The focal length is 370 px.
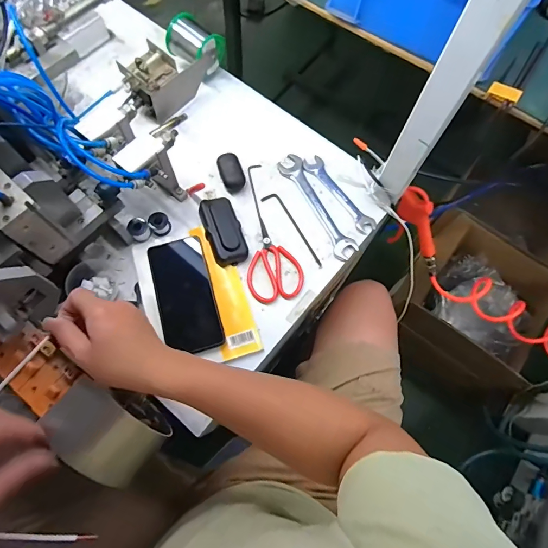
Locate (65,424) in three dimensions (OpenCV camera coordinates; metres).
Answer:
(-0.201, 0.146, 0.360)

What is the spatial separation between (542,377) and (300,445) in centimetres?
80.6

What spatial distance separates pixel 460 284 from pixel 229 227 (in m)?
0.669

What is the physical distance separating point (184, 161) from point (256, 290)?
26.2 cm

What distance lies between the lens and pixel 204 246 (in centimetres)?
54.7

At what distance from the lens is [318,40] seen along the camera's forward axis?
141.1 centimetres

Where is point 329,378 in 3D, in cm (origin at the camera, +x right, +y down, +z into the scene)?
(8.8, 16.6, 59.9)

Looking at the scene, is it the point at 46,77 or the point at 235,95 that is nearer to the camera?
the point at 46,77

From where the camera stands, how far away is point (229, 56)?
992 millimetres

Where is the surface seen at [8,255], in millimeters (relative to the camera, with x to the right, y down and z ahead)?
(-272, -19, 379)

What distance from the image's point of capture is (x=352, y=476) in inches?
12.25

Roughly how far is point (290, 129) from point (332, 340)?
0.372 metres

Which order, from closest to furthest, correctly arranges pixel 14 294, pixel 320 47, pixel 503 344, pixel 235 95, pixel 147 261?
pixel 14 294 → pixel 147 261 → pixel 235 95 → pixel 503 344 → pixel 320 47

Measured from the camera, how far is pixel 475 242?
982mm

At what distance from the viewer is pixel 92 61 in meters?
0.681

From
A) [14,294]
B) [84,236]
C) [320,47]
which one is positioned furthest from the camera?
[320,47]

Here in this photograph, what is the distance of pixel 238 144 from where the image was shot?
0.633m

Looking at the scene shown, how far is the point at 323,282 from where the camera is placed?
0.551 meters

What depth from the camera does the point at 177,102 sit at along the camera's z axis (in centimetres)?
63.5

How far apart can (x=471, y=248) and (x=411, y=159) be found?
61.7cm

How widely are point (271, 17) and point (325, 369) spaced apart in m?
1.730

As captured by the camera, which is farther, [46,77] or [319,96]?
[319,96]

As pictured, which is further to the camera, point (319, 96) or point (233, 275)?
point (319, 96)
